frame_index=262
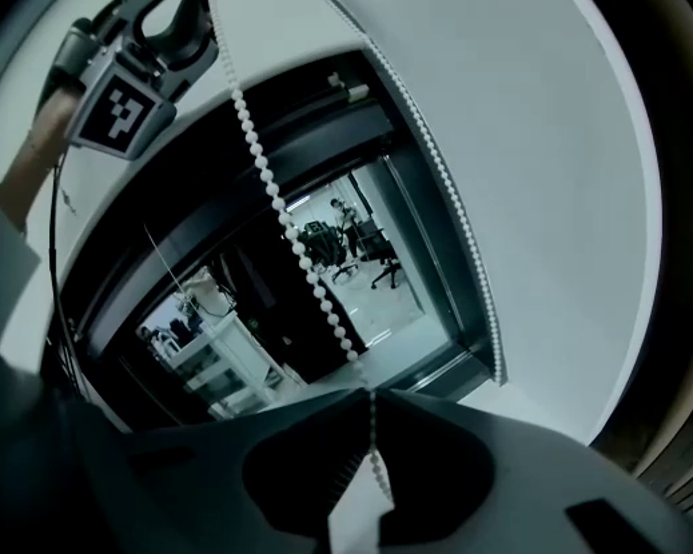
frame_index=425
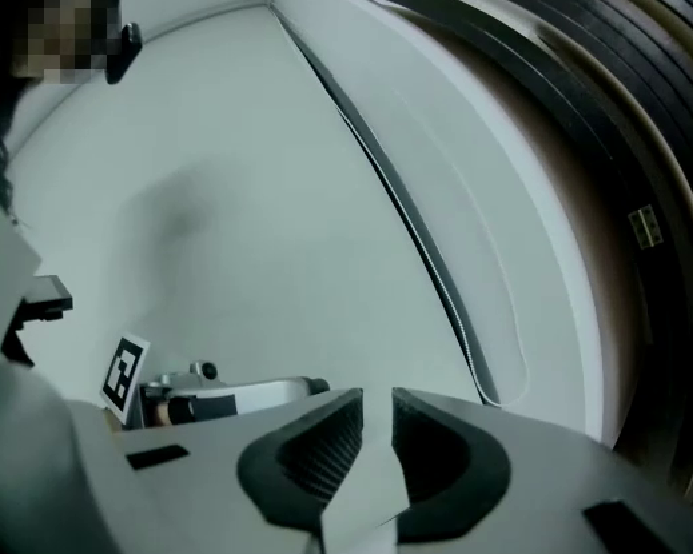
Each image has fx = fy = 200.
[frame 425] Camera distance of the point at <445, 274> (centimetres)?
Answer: 41.3 centimetres
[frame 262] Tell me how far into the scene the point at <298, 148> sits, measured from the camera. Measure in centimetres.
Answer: 28.5 centimetres
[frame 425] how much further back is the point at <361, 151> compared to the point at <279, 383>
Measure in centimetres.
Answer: 34.8 centimetres
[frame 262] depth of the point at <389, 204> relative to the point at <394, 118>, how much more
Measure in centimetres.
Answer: 22.0 centimetres
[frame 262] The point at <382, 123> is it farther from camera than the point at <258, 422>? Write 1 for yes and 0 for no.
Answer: 1
